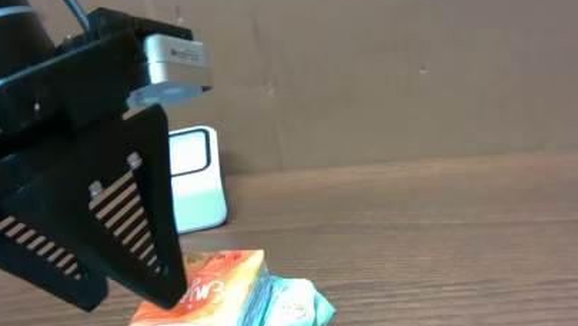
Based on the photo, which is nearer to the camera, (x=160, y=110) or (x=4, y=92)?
(x=4, y=92)

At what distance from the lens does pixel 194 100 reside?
0.649 metres

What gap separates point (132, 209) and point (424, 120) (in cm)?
48.9

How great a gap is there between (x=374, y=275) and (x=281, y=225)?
141 millimetres

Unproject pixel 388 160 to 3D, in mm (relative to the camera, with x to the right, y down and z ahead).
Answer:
(134, -2, 629)

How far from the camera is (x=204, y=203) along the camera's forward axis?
1.717ft

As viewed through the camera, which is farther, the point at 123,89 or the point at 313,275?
the point at 313,275

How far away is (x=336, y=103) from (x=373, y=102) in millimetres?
48

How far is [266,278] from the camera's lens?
220mm

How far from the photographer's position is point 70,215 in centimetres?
15.2

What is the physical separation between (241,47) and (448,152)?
300mm

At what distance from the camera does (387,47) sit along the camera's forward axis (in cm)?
57.2

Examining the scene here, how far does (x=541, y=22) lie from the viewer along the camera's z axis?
0.530 meters

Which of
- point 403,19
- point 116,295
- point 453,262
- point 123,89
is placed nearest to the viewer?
point 123,89

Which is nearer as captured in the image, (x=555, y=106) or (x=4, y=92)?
(x=4, y=92)

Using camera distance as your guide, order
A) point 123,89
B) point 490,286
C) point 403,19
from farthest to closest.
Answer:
point 403,19, point 490,286, point 123,89

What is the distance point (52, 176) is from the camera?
0.148 m

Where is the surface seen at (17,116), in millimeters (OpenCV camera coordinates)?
(-79, -14, 134)

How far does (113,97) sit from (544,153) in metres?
0.554

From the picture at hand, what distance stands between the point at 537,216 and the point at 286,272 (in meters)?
0.250

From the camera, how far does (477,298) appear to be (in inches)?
14.20

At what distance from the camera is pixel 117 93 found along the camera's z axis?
0.171 metres

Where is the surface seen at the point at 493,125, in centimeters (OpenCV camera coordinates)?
(25.4, -4.7, 58.5)
